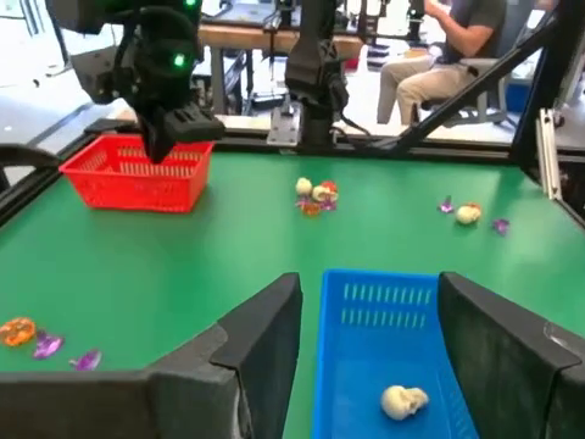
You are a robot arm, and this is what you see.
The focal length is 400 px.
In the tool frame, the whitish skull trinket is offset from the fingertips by 3.9 cm to the right, 15.7 cm down and 12.2 cm forward.
